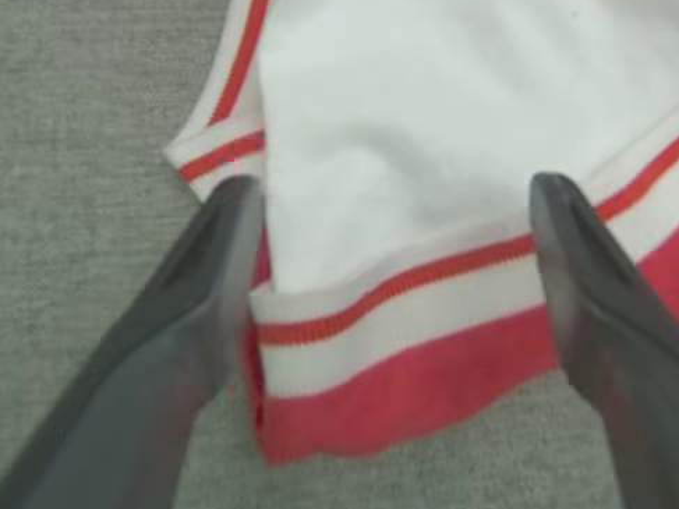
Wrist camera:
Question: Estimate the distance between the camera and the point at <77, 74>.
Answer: around 133 mm

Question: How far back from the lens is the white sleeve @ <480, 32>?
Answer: around 131 mm

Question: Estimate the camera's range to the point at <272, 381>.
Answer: around 116 mm

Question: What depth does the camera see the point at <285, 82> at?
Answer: around 124 mm

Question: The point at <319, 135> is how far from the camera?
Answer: around 123 mm

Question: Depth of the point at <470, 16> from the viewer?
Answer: around 131 mm

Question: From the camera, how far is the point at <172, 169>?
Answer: around 132 mm

